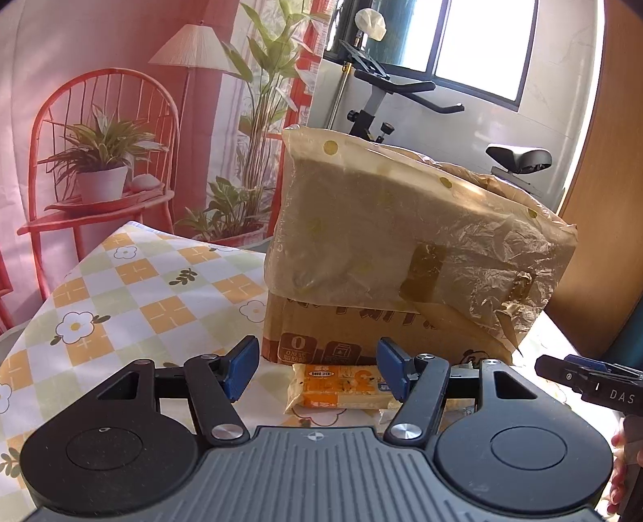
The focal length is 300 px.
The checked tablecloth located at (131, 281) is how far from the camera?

36.2 cm.

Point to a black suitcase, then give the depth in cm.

I don't see the black suitcase anywhere in the frame.

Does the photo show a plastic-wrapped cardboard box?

Yes.

